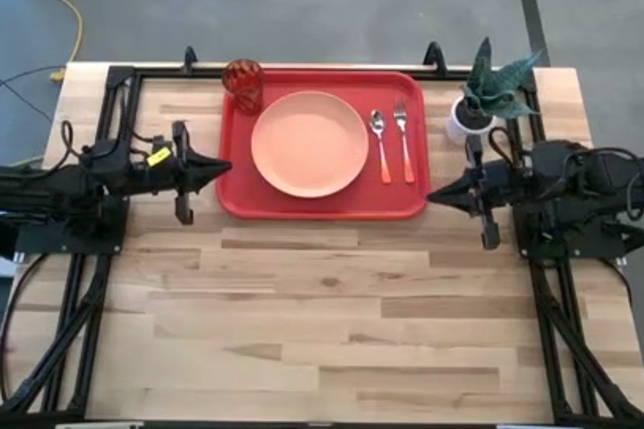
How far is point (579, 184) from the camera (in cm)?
73.2
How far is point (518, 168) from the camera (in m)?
0.77
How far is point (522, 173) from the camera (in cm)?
77.5
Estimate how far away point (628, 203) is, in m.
0.86
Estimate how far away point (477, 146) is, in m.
0.80
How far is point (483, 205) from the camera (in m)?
0.79
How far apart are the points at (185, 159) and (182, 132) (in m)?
0.05
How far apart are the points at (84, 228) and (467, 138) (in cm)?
70.1
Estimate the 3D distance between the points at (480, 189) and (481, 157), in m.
0.05
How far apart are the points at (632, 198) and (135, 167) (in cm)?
85.1
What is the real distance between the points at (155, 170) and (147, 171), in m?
0.05
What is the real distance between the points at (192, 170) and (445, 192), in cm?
42.0
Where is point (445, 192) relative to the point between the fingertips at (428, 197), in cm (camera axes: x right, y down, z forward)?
2.5, -0.8, -1.0
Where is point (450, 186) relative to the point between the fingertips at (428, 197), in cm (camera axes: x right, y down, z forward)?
3.2, -1.9, -1.3
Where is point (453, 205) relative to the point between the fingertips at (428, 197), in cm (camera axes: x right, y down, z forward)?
4.0, 1.3, -0.2
